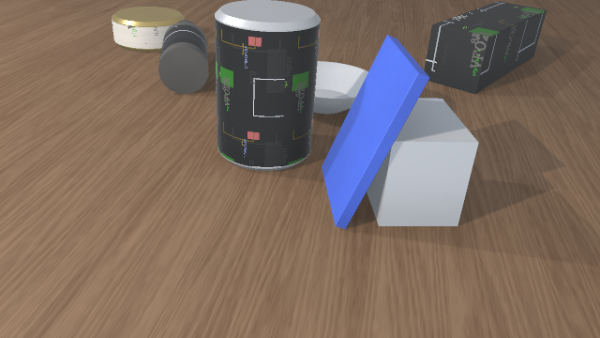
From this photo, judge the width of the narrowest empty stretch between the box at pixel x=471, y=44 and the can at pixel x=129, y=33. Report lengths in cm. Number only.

29.1

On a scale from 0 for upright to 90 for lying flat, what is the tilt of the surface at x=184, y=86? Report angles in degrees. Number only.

0

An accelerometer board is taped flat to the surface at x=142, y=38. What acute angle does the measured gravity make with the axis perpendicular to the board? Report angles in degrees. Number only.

90

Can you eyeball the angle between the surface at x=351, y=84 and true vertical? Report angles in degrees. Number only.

50

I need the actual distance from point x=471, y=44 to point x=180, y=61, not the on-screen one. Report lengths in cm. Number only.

29.4

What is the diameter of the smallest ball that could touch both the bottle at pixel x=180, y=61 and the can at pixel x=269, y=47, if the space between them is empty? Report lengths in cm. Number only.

9.2

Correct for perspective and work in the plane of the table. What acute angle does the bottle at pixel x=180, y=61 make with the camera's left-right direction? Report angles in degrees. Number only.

80

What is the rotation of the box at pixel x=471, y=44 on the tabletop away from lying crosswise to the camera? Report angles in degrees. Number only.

51

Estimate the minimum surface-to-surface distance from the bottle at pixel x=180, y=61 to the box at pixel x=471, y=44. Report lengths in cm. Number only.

23.7

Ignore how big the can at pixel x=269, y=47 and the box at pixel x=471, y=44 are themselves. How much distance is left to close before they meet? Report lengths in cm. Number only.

21.6

